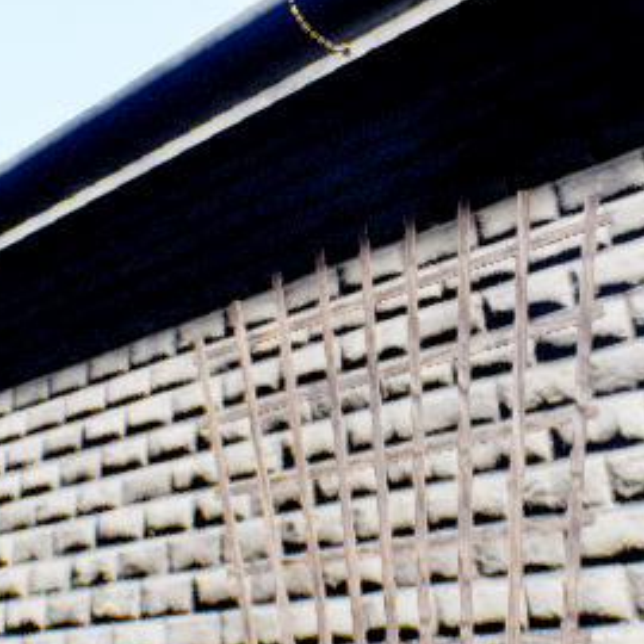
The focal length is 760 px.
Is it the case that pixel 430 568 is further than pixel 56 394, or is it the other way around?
pixel 56 394

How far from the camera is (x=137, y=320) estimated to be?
3080mm

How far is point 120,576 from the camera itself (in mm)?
2827

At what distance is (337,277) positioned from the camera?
2407mm

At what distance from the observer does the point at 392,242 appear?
228cm

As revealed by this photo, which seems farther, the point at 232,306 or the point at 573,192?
the point at 232,306

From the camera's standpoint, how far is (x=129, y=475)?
114 inches

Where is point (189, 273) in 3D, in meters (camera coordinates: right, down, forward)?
(-0.46, -0.19, 2.92)

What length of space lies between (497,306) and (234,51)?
3.67 ft

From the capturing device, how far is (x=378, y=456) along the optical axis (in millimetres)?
2137

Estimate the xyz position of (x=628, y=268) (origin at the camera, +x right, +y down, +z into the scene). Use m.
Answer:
(0.74, -0.13, 1.75)

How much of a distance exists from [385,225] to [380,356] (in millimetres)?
399

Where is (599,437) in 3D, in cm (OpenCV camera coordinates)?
(65, 27, 174)

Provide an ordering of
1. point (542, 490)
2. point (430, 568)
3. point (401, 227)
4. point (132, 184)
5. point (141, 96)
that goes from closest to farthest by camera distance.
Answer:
point (542, 490) < point (430, 568) < point (401, 227) < point (141, 96) < point (132, 184)

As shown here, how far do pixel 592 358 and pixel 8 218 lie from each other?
2.46 meters

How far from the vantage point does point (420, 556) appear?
1.99 meters

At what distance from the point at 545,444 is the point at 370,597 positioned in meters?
0.63

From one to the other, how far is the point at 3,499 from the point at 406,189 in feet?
7.08

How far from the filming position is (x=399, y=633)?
203 centimetres

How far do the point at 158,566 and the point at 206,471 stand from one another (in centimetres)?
34

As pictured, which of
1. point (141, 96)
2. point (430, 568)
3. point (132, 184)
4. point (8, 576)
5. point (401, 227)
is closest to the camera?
point (430, 568)

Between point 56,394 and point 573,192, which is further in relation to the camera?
point 56,394

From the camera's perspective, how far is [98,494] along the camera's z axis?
3.01 m
